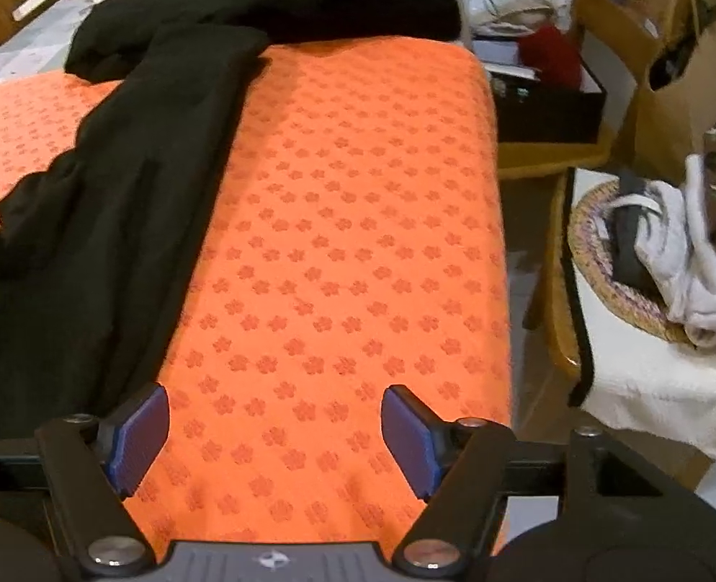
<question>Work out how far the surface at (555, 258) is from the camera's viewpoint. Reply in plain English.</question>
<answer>The camera is 80.5 centimetres from the surface at (555, 258).</answer>
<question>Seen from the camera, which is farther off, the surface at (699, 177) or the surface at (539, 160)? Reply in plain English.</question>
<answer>The surface at (539, 160) is the more distant one.</answer>
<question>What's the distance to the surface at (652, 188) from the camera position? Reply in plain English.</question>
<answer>Close to 72.4 centimetres.</answer>
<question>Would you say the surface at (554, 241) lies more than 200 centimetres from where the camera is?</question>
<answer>no</answer>
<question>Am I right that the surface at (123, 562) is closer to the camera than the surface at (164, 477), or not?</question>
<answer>yes</answer>
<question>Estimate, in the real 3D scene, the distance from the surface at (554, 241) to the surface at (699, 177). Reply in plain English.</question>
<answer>26.4 centimetres or so.</answer>
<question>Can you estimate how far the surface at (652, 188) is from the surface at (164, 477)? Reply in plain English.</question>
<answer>Looks like 76.7 centimetres.</answer>
